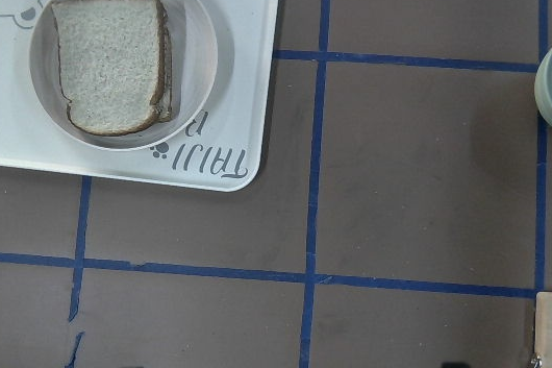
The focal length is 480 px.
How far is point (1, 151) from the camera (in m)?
0.524
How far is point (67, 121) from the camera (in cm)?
51.6
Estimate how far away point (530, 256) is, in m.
0.499
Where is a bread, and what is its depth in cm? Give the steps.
Position in the image: (114, 44)
Edge pixels: (60, 71), (169, 59)
Size in the image = √((169 - 60)² + (71 - 59)²) = 110 px
Real size ≈ 10.9 cm
Distance = focal length · real size / size in the image = 480 · 10.9 / 110 = 47.6 cm
